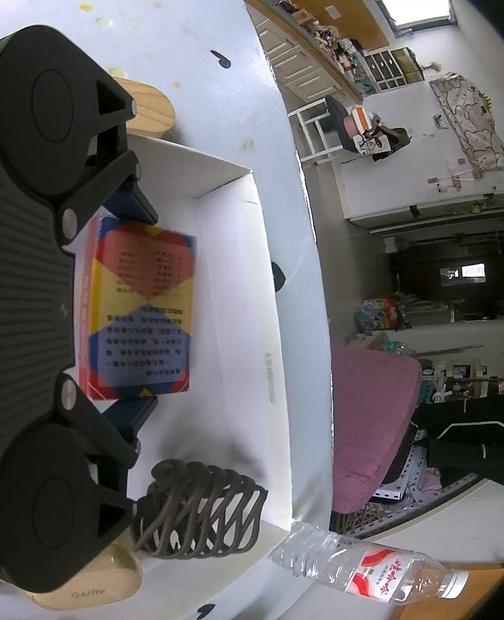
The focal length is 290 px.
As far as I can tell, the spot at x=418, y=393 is 0.77 meters from the camera.
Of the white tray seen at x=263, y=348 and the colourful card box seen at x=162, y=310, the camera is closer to the colourful card box.
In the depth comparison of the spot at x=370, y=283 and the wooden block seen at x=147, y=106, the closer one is the wooden block seen at x=147, y=106.
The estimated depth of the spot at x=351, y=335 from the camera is 2.26 meters.
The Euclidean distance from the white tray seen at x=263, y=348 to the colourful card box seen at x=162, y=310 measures 0.07 meters.
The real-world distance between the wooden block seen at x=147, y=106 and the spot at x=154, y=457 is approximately 0.22 meters.
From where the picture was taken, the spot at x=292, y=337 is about 0.27 meters away.
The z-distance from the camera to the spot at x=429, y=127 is 1.56 meters.
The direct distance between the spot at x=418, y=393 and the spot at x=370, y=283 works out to 2.23 meters.
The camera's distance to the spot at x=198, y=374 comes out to 0.19 meters.
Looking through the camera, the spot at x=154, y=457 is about 0.16 meters away.
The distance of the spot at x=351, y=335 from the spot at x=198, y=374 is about 2.36 meters.
